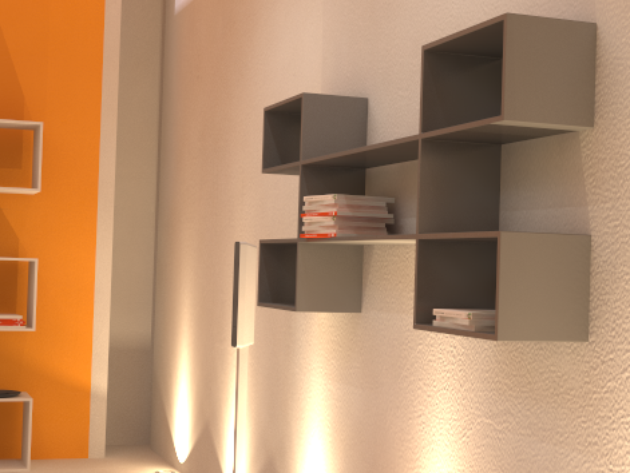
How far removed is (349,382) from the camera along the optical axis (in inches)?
174

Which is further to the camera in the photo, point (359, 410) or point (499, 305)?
point (359, 410)

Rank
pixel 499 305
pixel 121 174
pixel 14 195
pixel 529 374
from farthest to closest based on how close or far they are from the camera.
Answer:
pixel 121 174, pixel 14 195, pixel 529 374, pixel 499 305

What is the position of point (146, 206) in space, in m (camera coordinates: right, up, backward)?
(-1.12, 0.20, -7.94)

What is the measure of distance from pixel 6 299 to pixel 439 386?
13.5 feet

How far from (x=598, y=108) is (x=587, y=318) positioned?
0.52 meters

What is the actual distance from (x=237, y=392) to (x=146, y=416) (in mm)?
3056

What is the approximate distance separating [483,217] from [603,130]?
56 centimetres

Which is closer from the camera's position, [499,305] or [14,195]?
[499,305]

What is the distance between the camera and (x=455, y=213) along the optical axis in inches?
131

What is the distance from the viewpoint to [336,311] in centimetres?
430

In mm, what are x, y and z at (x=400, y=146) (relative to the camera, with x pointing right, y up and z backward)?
(253, 267, -3502)

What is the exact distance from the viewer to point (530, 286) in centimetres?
285

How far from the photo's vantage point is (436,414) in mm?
3699

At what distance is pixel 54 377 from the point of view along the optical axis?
7236mm

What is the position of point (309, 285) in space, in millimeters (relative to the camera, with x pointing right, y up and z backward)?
(-19, -176, -4266)

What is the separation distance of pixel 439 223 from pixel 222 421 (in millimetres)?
3059

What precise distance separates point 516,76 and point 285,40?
2600mm

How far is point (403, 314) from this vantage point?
3972 millimetres

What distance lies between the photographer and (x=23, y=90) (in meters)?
7.20

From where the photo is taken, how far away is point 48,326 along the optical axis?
7.23 m

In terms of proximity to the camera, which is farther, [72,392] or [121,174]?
[121,174]

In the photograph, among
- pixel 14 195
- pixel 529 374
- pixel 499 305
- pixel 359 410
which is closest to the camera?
pixel 499 305
